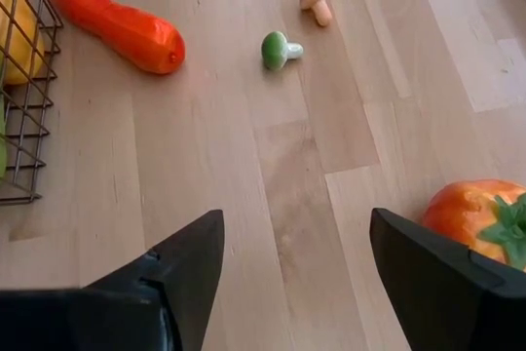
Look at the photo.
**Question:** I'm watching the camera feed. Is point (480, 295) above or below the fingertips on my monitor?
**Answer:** below

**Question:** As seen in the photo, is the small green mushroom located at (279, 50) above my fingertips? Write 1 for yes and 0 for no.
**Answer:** 1

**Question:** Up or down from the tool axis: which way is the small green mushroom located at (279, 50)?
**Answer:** up

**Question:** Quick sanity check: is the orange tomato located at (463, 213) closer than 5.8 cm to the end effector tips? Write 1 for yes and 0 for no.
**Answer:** 0

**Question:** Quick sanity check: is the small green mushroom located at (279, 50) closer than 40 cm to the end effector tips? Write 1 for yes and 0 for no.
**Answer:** 1

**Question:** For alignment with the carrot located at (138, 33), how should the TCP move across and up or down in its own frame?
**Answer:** left by 10.9 cm / up by 7.4 cm

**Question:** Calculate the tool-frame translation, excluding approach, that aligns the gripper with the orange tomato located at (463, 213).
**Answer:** right by 11.1 cm / down by 3.3 cm

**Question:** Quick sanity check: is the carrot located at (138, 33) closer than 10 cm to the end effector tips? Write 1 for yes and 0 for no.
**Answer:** 0

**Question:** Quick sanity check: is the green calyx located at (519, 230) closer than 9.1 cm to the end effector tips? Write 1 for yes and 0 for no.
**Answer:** 0

